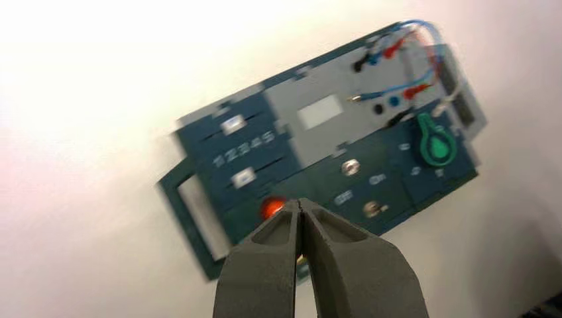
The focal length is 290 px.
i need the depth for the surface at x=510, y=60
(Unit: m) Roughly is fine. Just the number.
0.49
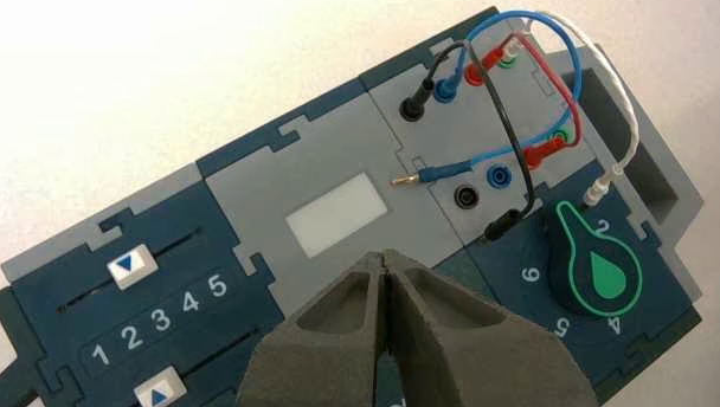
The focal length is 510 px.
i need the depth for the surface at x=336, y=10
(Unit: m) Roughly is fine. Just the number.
0.38
